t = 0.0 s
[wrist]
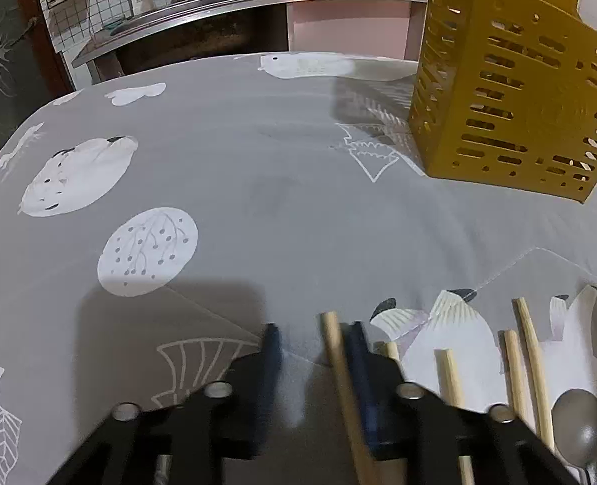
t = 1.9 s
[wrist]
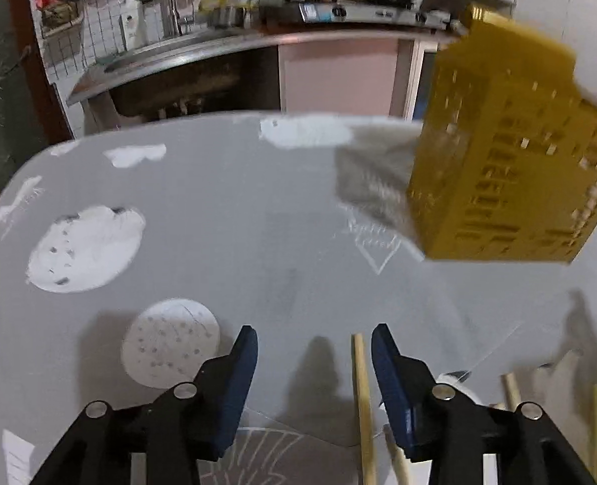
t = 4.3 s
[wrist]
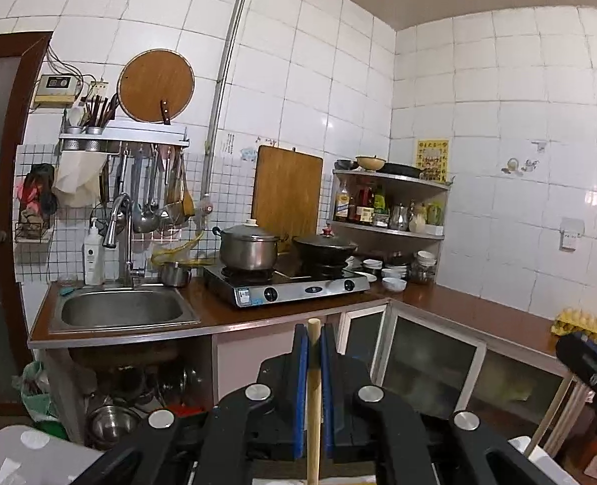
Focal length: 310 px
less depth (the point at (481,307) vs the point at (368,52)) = point at (481,307)
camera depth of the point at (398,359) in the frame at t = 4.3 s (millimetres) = 1449
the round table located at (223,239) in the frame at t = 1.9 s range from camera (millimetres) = 209
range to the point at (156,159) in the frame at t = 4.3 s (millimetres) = 1226
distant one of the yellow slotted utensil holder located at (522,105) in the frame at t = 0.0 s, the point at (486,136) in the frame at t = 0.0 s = point at (486,136) in the frame at t = 0.0 s
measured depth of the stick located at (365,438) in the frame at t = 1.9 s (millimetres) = 122
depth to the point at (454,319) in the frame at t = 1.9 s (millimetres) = 165
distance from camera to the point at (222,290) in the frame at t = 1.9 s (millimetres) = 181
